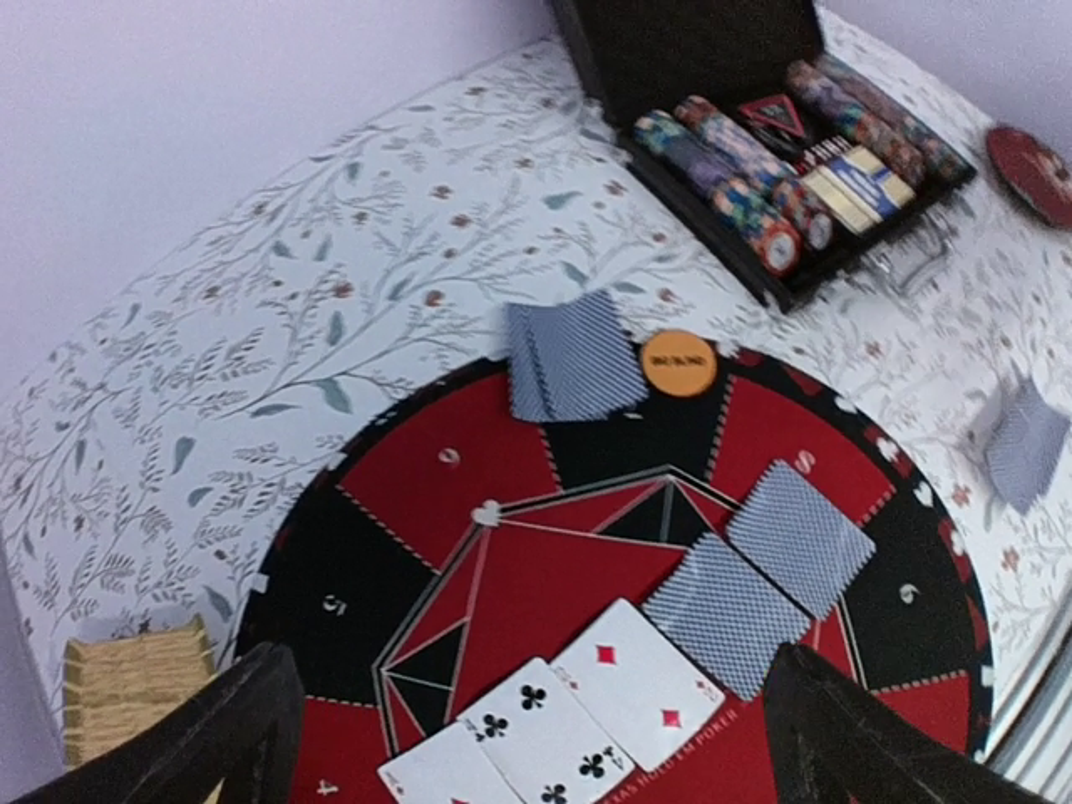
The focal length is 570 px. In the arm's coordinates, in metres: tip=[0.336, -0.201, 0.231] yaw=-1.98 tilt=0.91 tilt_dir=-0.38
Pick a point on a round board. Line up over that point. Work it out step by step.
Round board: pixel (471, 535)
Where the gripper would land: (551, 667)
Gap right in the picture ≈ -0.046 m
Gap up in the picture ≈ 0.077 m
Picture right, in the arm's axes = (cos(yaw), sin(yaw)) = (cos(-1.98), sin(-1.98)) = (-0.398, -0.917)
Picture up, in the arm's axes = (-sin(yaw), cos(yaw)) = (0.917, -0.398)
Move = gap right × picture right + gap up × picture up = -0.046 × (-0.398, -0.917) + 0.077 × (0.917, -0.398) = (0.089, 0.012) m
New position = tip + move = (0.336, -0.201) + (0.089, 0.012) = (0.425, -0.189) m
Length of the move = √(0.089² + 0.012²) = 0.090 m
Lined up before moving (within 0.02 m)? 0.090 ≥ 0.02, so no
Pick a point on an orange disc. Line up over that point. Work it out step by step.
Orange disc: pixel (679, 360)
Where the gripper would land: (551, 667)
Gap right in the picture ≈ 0.085 m
Gap up in the picture ≈ 0.185 m
Picture right, in the arm's axes = (cos(yaw), sin(yaw)) = (cos(-1.98), sin(-1.98)) = (-0.398, -0.917)
Picture up, in the arm's axes = (-sin(yaw), cos(yaw)) = (0.917, -0.398)
Move = gap right × picture right + gap up × picture up = 0.085 × (-0.398, -0.917) + 0.185 × (0.917, -0.398) = (0.136, -0.152) m
New position = tip + move = (0.336, -0.201) + (0.136, -0.152) = (0.472, -0.353) m
Length of the move = √(0.136² + (-0.152)²) = 0.204 m
Lined up before moving (within 0.02 m)? 0.204 ≥ 0.02, so no
